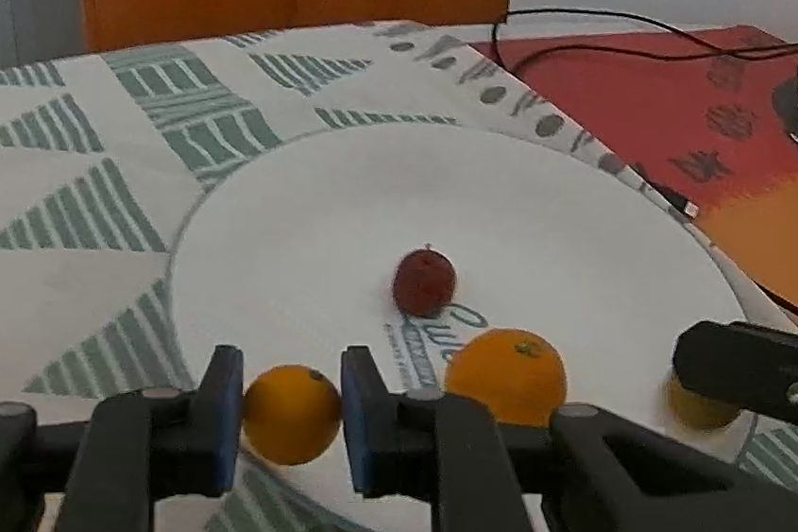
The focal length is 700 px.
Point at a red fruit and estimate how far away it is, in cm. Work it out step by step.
Position in the image: (424, 280)
Endpoints: (424, 248), (424, 317)
Apparent span = 317 - 248 = 69 px
Real span ~ 2.6 cm
Distance from the camera = focal length * real span / apparent span = 700 * 2.6 / 69 = 26.4 cm
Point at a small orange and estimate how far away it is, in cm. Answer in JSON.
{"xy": [292, 413], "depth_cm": 12.9}
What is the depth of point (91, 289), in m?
0.256
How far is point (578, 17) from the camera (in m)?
0.615
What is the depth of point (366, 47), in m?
0.466
